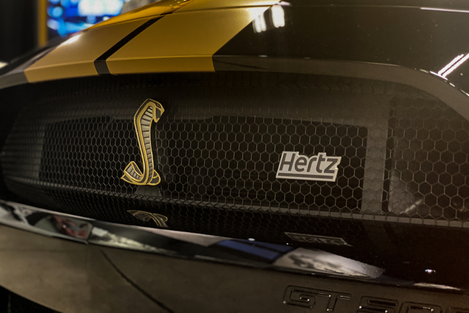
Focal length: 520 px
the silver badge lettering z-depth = 800 mm
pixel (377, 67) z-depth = 725 mm
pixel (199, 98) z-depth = 874 mm
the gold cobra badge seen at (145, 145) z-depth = 881 mm
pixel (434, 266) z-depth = 684 mm
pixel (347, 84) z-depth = 807 mm
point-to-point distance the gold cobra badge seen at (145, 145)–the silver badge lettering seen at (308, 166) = 279 mm
